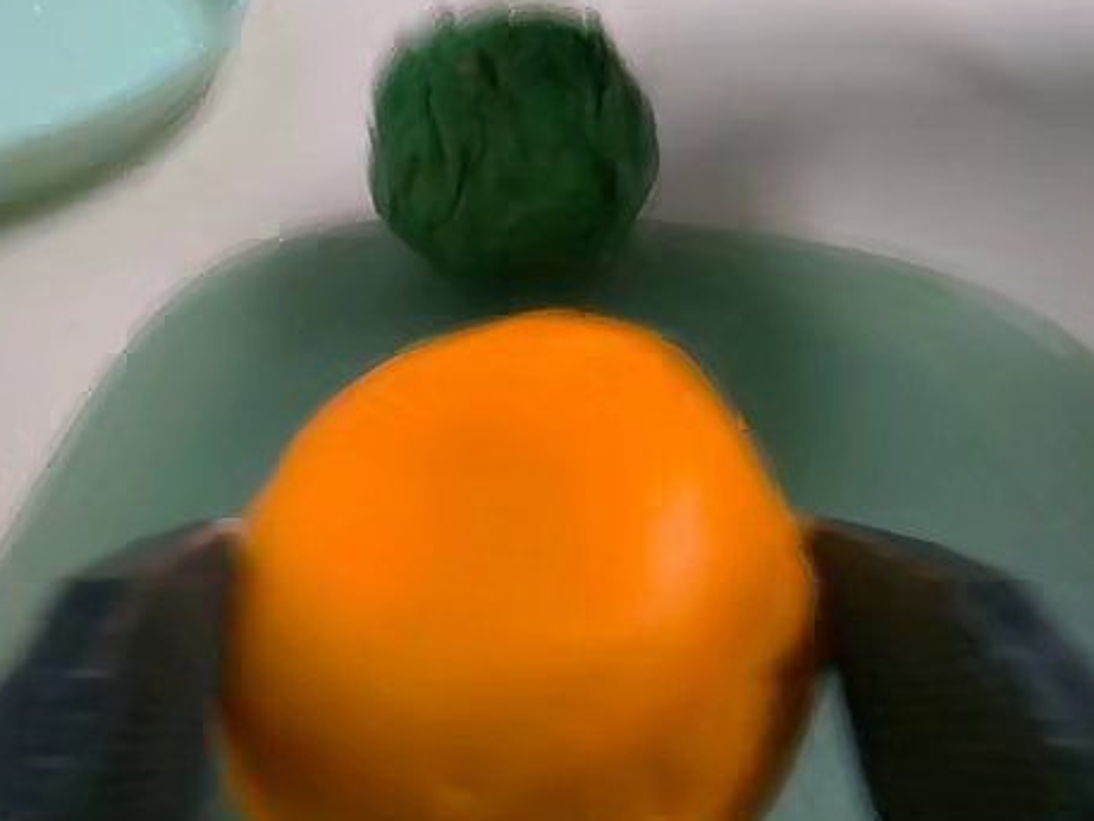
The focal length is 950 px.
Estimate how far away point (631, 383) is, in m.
0.099
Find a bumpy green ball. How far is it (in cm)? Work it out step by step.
Position in the image: (514, 168)
Opposite edges: (373, 149), (655, 149)
Size in pixels = 655 − 373 = 282 px
True size ≈ 5.6 cm
Depth = focal length × true size ÷ size in pixels = 950 × 5.6 ÷ 282 = 18.9 cm
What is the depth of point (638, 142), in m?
0.183
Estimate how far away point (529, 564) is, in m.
0.086
